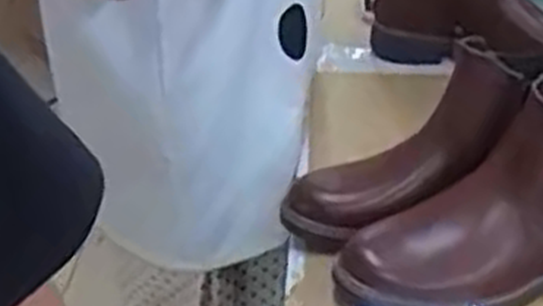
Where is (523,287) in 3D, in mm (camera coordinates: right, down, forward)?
(183, 98, 696)

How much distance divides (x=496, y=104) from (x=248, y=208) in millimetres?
248

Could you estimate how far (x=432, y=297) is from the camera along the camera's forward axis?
686 millimetres

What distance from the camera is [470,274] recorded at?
0.673m

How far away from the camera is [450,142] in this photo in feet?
2.444

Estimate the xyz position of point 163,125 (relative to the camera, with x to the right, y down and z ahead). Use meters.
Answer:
(-0.094, -0.024, 0.841)

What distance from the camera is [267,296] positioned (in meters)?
0.934

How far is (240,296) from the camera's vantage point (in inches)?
36.52

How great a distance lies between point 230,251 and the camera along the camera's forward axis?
2.850 feet

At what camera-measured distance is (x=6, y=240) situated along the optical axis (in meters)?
0.359

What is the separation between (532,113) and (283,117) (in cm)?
24.5

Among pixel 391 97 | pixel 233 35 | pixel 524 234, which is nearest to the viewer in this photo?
pixel 524 234

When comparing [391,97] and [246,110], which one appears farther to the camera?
[391,97]

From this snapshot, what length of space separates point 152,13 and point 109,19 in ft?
0.141

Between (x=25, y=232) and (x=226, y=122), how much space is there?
1.572ft

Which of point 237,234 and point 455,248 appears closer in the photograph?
point 455,248

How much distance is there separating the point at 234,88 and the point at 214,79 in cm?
1.9

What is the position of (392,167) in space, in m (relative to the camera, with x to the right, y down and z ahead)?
(0.097, 0.012, 0.764)

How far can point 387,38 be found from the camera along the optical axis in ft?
3.434

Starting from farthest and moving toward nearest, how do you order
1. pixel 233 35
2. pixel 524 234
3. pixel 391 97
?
1. pixel 391 97
2. pixel 233 35
3. pixel 524 234

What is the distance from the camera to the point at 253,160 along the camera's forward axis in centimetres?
84.6

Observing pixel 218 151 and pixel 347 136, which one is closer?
pixel 218 151

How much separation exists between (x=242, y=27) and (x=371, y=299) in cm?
26.4
